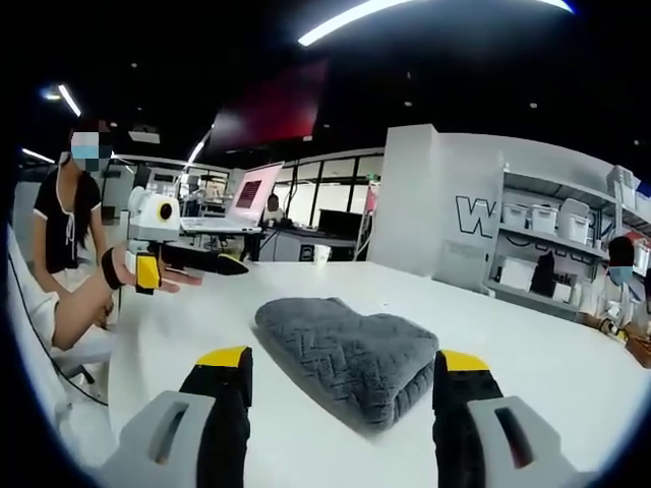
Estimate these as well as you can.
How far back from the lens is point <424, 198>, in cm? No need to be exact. Its depth is about 248 cm.
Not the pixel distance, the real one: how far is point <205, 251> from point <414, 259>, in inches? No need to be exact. Straight line: 102 in.
